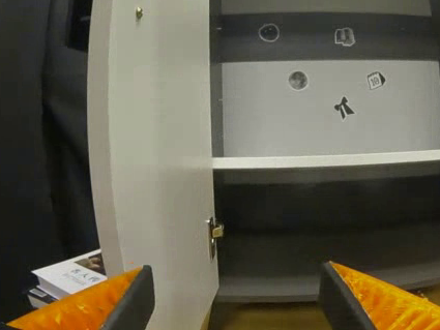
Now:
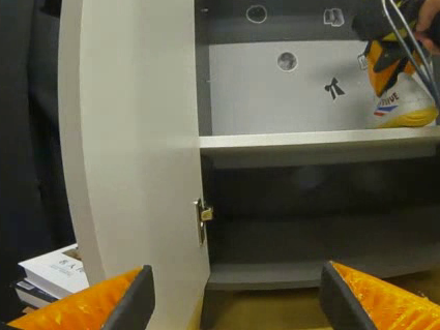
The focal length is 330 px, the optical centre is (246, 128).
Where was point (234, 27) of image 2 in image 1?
[247, 45]
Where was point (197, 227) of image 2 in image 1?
[208, 243]
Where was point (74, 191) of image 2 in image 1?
[102, 220]
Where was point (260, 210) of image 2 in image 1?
[268, 224]
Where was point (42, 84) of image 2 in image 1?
[56, 94]
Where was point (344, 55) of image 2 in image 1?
[354, 74]
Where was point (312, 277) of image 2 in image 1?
[315, 290]
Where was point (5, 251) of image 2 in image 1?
[17, 260]
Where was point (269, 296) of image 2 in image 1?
[274, 308]
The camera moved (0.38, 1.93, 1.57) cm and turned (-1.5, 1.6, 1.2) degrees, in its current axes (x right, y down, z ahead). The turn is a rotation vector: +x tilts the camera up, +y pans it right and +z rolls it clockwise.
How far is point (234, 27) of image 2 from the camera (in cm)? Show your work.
In image 1: (247, 45)
Lens distortion: too large to triangulate
Estimated depth ≈ 63.2 cm
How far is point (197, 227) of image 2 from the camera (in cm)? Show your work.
In image 1: (208, 243)
Lens distortion: too large to triangulate
Estimated depth ≈ 35.0 cm
